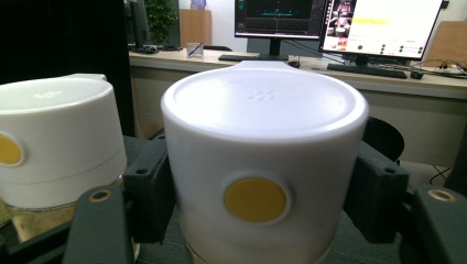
Measured across, the yellow button located at (254, 198) comes to 0.6 inches.
Seen from the camera, the yellow button located at (254, 198) lies at a depth of 2.3 inches.
Along the camera's viewing axis, the white-lidded jar located at (264, 119) is 2.4 inches out.
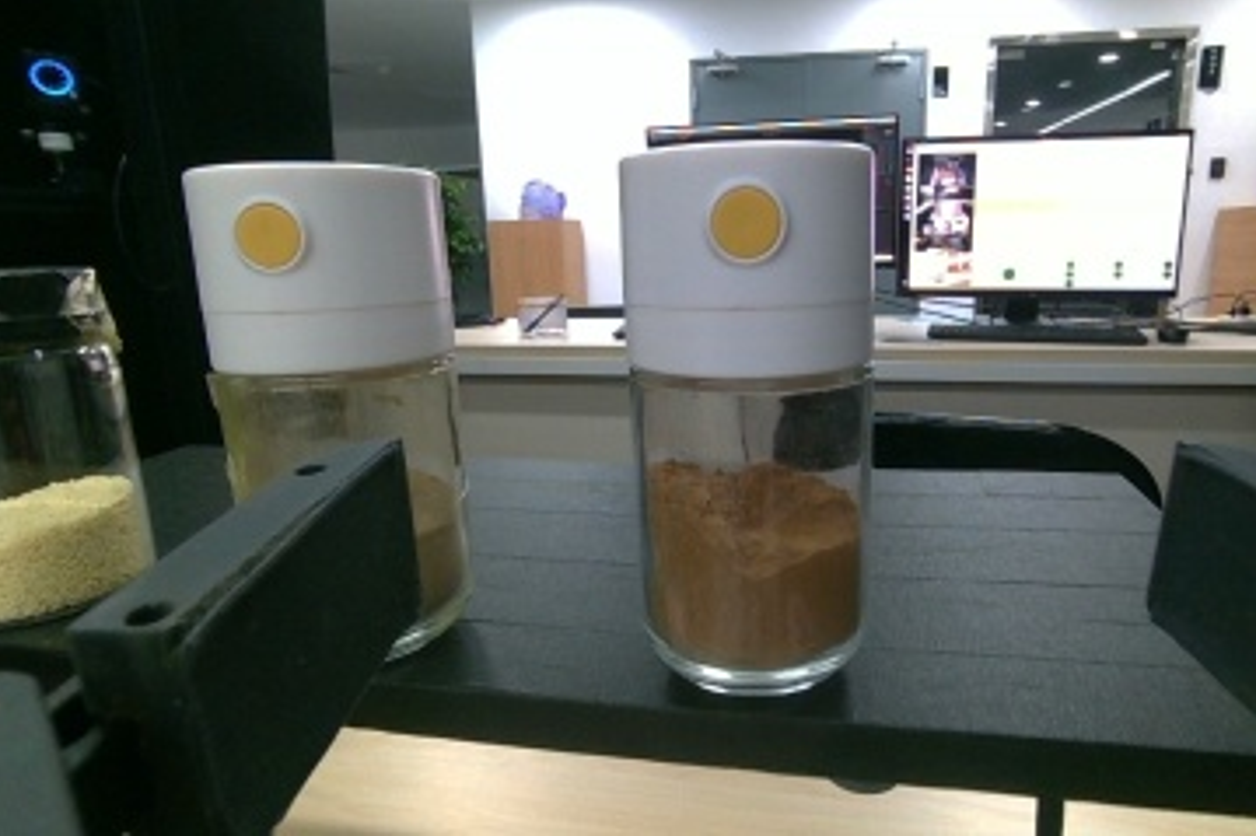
Measured across, the white-lidded jar located at (746, 215) comes to 2.1 inches.
Seen from the camera, the white-lidded jar located at (746, 215) lies at a depth of 5.9 inches.
Along the camera's viewing axis, the white lid located at (320, 232) is 6.7 inches out.
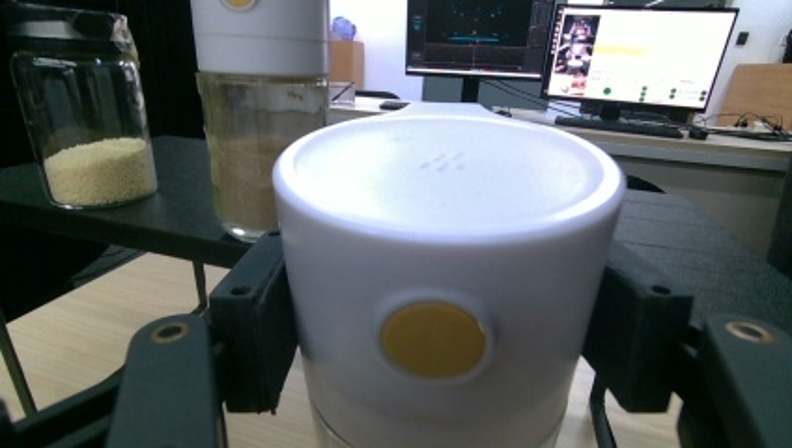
Seen from the camera, the lid located at (443, 172) lies at a depth of 2.7 inches.
Along the camera's viewing axis, the white-lidded jar located at (449, 202) is 2.4 inches out.
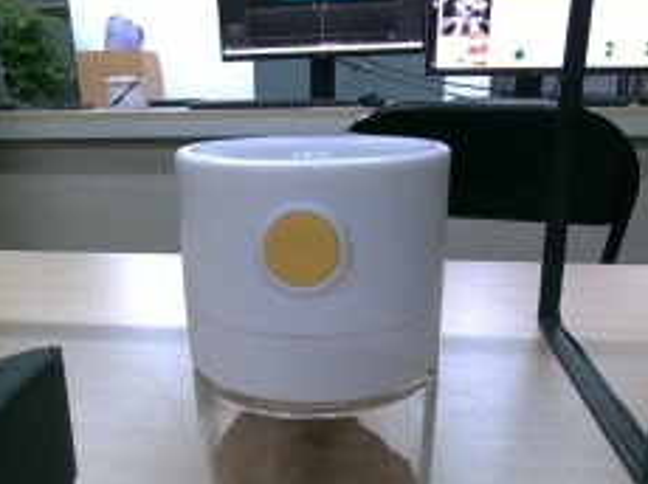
Seen from the camera, the yellow button lies at a depth of 4.4 inches.
Along the camera's viewing axis, the white-lidded jar located at (311, 209) is 4.3 inches out.
